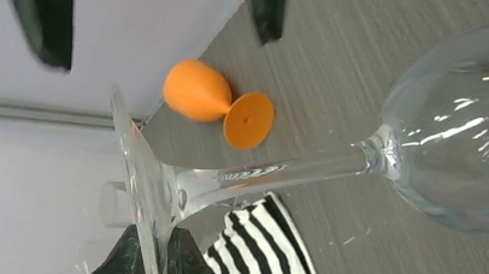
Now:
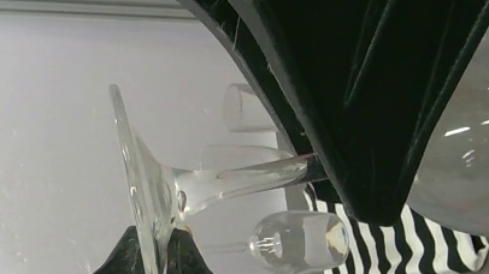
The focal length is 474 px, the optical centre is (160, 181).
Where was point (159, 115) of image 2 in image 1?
[35, 214]
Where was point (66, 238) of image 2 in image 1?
out of view
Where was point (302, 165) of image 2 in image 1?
moved
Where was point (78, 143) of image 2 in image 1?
out of view
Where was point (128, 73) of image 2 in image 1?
[4, 172]
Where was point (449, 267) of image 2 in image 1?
out of view
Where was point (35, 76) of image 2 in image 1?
out of view
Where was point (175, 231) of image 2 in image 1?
on the gripper
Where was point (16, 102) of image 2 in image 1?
out of view
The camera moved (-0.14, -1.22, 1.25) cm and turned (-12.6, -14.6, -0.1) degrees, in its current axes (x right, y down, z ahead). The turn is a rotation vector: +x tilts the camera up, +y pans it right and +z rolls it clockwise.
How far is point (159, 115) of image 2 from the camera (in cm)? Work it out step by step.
Same point in image 1: (35, 214)
Lens distortion: small
Without the rotation = (35, 214) rotated by (12.6, 14.6, 0.1) degrees = (159, 109)
Disparity in y = 109 − 115 = -6 px, too small to triangulate
Estimated depth ≈ 86.5 cm
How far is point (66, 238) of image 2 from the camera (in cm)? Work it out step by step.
Same point in image 1: out of view, so can't triangulate
Estimated depth ≈ 77.7 cm
